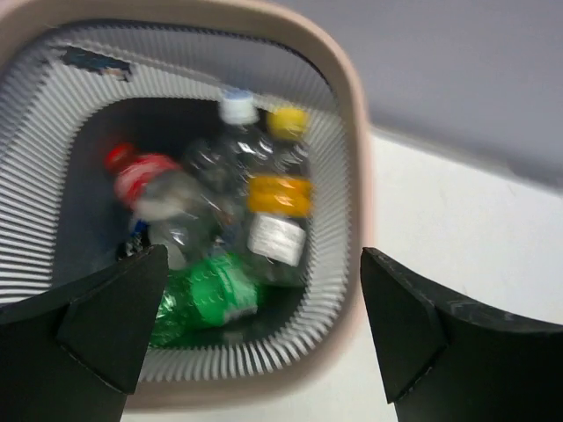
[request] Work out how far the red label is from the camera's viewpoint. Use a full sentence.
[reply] The camera sees the red label at a depth of 35.1cm.
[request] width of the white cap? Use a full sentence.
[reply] The real width of the white cap is roughly 3.2cm.
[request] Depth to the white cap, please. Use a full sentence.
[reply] Seen from the camera, the white cap lies at a depth of 29.6cm.
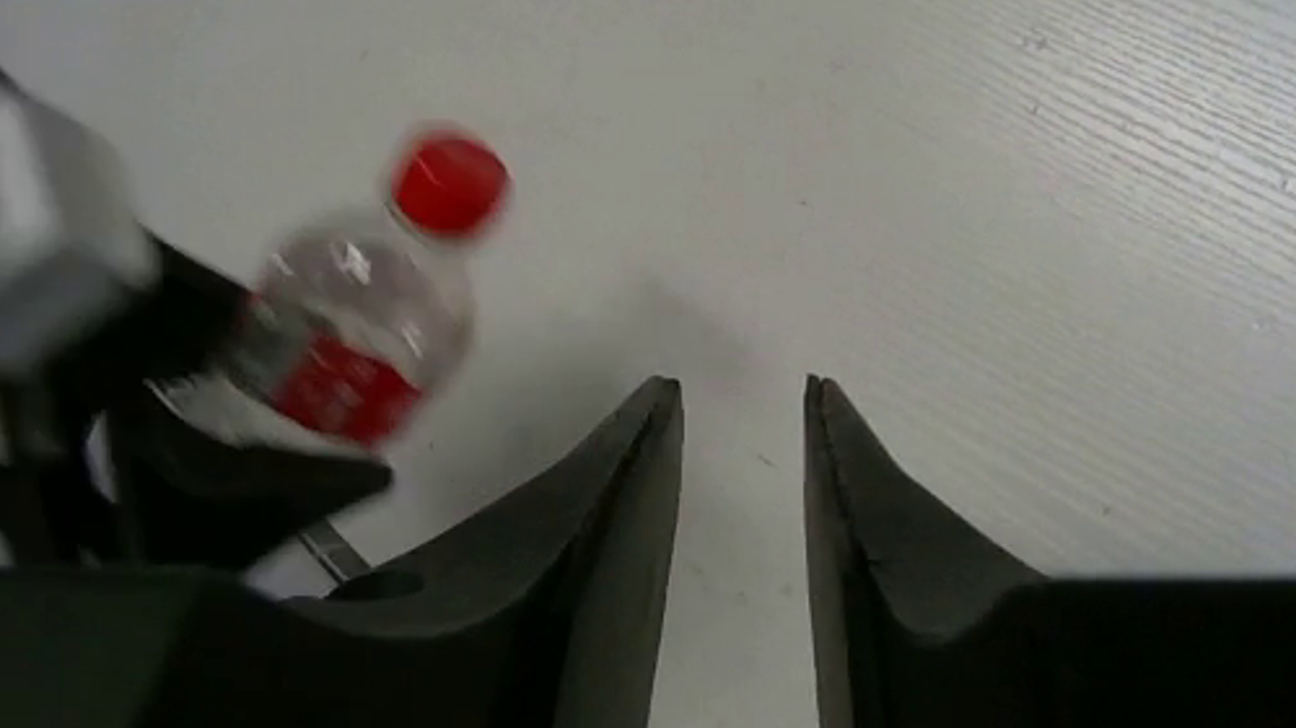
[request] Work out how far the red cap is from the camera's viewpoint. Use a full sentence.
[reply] The camera sees the red cap at a depth of 20.5cm.
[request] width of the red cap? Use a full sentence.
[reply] The real width of the red cap is roughly 2.2cm.
